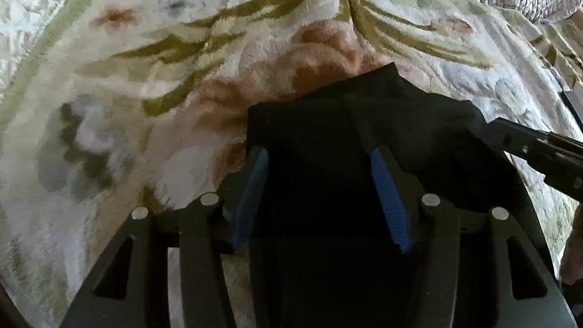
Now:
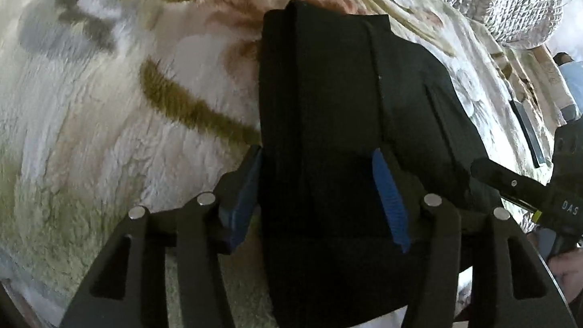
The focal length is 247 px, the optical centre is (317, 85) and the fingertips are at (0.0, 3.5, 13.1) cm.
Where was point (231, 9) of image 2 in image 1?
[217, 106]
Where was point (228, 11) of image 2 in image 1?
[214, 110]
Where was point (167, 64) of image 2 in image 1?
[161, 189]
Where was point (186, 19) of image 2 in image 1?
[174, 131]
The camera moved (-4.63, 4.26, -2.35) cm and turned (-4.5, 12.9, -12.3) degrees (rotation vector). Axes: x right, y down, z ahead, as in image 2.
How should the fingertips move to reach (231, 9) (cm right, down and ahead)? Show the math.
Match in image 1: (217, 106)
Lens distortion: small
Corrected for the turn = (217, 106) rotated by (4.5, -12.9, 12.3) degrees = (144, 57)
Shift in x = 144 - 231 = -87 px
Pixels from centre = 144 - 317 = -173 px
Depth = (focal length * move right - pixels from centre * move ahead) / shift = (247 * (-4.63) - (-173) * (-2.35)) / (-87) = (-1143.61 - 406.55) / (-87) = -1550.16 / (-87) = 17.8 cm
Right of the camera: about -6.7 cm
Down from the camera: about -6.0 cm
From the fingertips = (right, down, depth) - fingertips = (-6.7, -6.0, 17.8) - (0.0, 3.5, 13.1) = (-6.7, -9.5, 4.7) cm
Is that point where the fingertips would close? no
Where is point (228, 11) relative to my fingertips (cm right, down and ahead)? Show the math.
Match in image 1: (214, 110)
Lens distortion: small
Corrected for the turn = (214, 110) rotated by (4.5, -12.9, 12.3) degrees = (140, 61)
Shift in x = 140 - 228 = -88 px
Pixels from centre = 140 - 317 = -177 px
Depth = (focal length * move right - pixels from centre * move ahead) / shift = (247 * (-4.63) - (-177) * (-2.35)) / (-88) = (-1143.61 - 415.95) / (-88) = -1559.56 / (-88) = 17.7 cm
Right of the camera: about -6.9 cm
Down from the camera: about -5.8 cm
From the fingertips = (right, down, depth) - fingertips = (-6.9, -5.8, 17.7) - (0.0, 3.5, 13.1) = (-6.9, -9.3, 4.6) cm
Is that point where the fingertips would close? no
